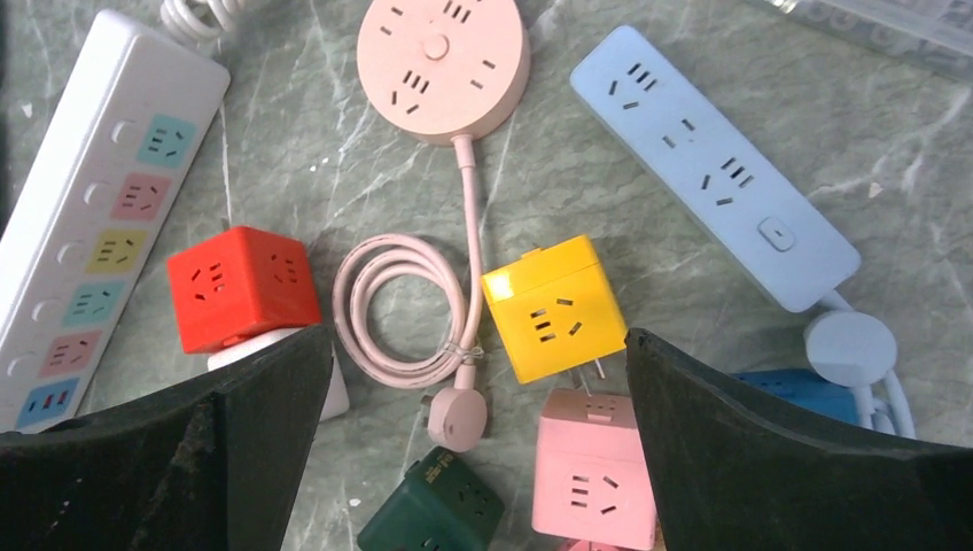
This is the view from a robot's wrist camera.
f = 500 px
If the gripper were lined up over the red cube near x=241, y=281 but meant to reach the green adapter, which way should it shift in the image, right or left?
right
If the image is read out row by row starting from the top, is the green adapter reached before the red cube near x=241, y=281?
no
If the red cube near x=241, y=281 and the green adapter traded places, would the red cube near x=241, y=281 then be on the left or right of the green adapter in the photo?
right
